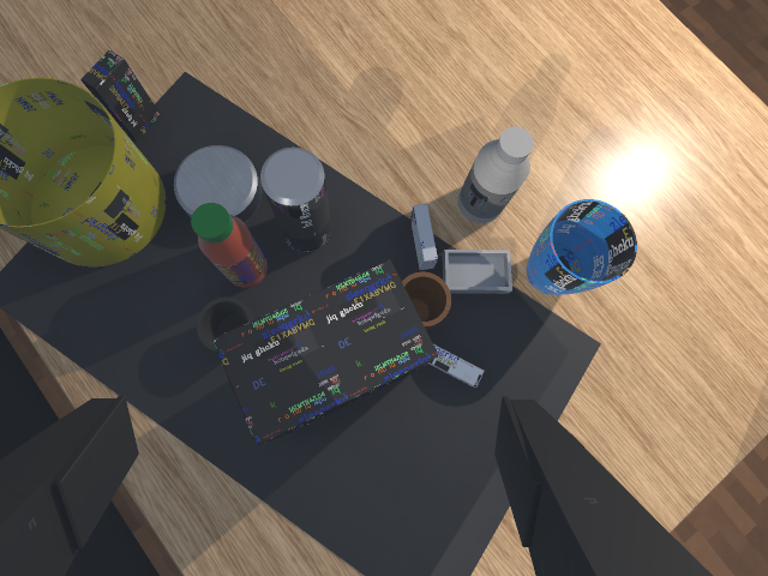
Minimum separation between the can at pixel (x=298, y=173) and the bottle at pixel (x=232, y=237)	3 centimetres
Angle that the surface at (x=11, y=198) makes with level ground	90 deg
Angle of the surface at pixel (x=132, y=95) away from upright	0 deg
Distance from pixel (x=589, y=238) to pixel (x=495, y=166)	13 centimetres
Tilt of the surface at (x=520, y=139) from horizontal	0 deg
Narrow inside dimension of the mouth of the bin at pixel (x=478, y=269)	4 centimetres
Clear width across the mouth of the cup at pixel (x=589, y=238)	7 centimetres
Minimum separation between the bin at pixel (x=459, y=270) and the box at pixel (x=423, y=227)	1 centimetre
